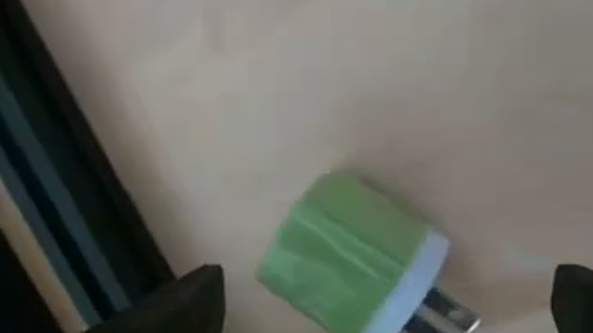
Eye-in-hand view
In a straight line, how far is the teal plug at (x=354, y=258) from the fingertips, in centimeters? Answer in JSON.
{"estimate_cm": 0.8}
